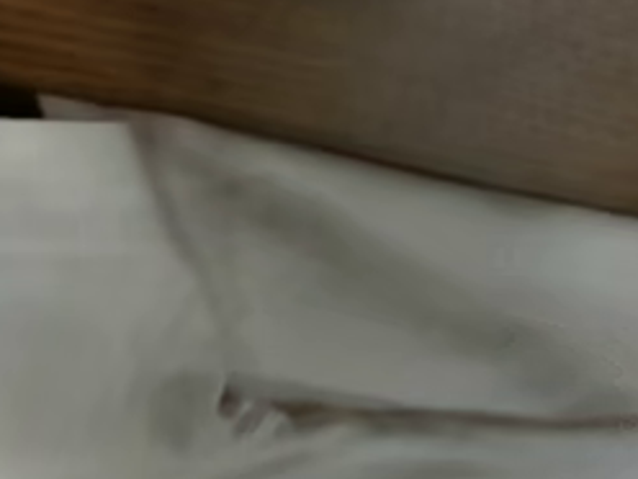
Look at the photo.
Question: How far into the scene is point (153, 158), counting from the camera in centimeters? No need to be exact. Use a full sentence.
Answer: Point (153, 158) is at a depth of 18 cm.

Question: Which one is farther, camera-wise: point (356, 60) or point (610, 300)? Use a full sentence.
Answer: In terms of distance to the camera, between point (356, 60) and point (610, 300) the larger belongs to point (610, 300).

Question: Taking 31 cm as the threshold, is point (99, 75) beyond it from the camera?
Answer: no

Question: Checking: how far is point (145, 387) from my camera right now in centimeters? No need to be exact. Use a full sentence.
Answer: The distance between the lens and point (145, 387) is 20 cm.

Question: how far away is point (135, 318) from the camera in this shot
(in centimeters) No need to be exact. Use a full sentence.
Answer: The distance between the lens and point (135, 318) is 19 cm.

